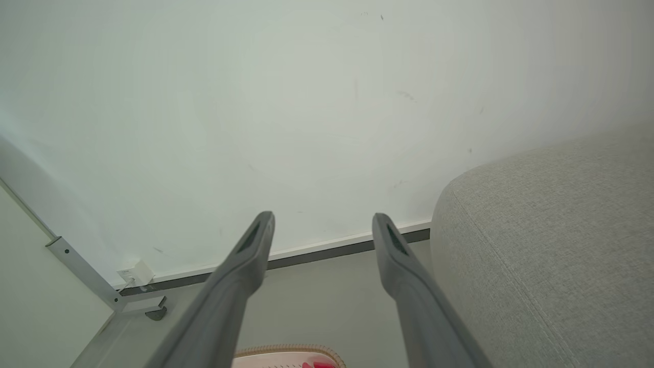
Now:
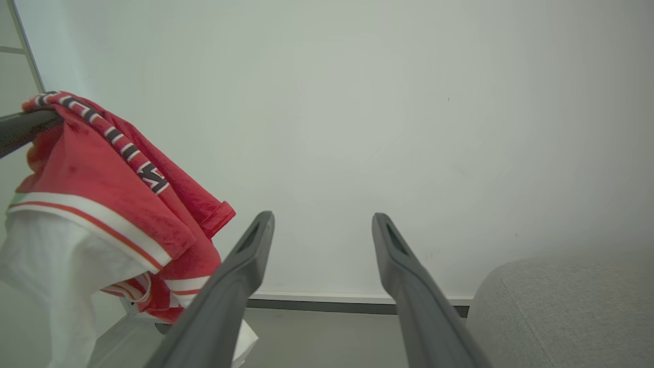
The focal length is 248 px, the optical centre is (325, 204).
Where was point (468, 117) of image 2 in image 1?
[405, 34]
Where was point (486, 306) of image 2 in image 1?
[441, 219]
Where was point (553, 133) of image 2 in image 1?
[491, 36]
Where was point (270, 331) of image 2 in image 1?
[258, 293]
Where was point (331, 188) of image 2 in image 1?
[282, 141]
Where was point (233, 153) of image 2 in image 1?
[168, 124]
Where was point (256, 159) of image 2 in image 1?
[195, 125]
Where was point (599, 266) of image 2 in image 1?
[540, 159]
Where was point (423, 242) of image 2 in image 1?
[384, 176]
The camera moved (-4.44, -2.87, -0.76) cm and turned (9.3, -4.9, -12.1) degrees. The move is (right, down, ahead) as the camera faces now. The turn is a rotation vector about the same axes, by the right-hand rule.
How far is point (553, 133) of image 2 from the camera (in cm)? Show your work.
In image 1: (491, 36)
Lens distortion: too large to triangulate
Depth by eye ≈ 49.6 cm
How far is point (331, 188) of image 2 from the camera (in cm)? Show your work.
In image 1: (282, 141)
Lens distortion: small
Without the rotation = (282, 141) rotated by (-9.3, 4.9, 12.1) degrees = (314, 178)
Parallax in x = 314 − 331 = -17 px
Pixels from centre = 314 − 325 = -11 px
Depth = (focal length × move right − pixels from centre × move ahead) / parallax = (248 × (-4.44) − (-11) × (-0.76)) / (-17) = (-1101.12 − 8.36) / (-17) = -1109.48 / (-17) = 65.3 cm
